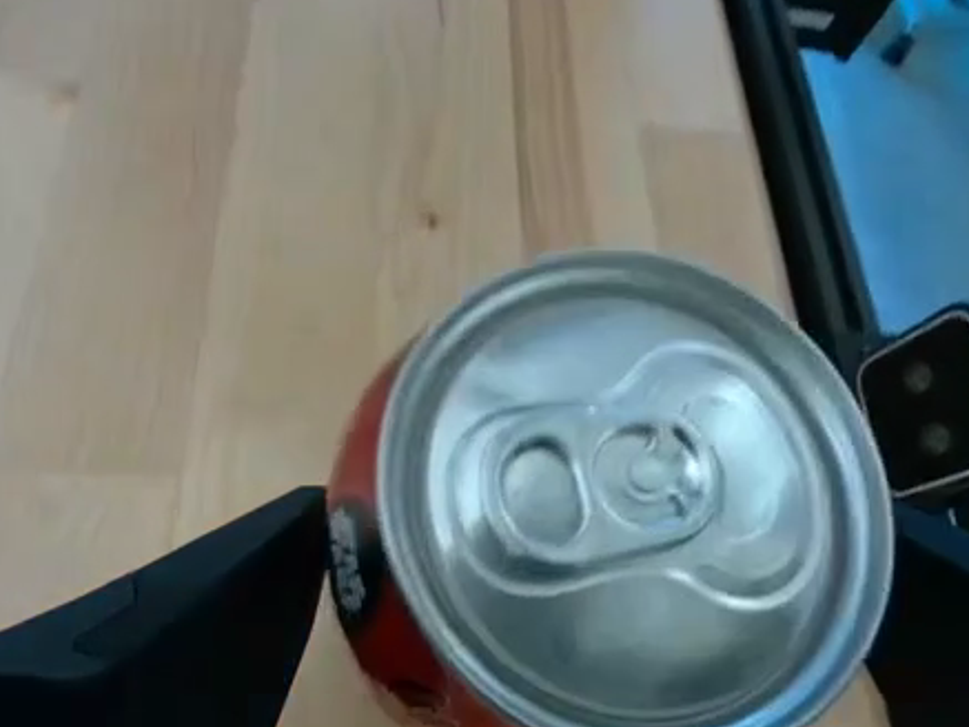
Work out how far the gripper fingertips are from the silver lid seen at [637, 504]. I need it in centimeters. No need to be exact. 4cm
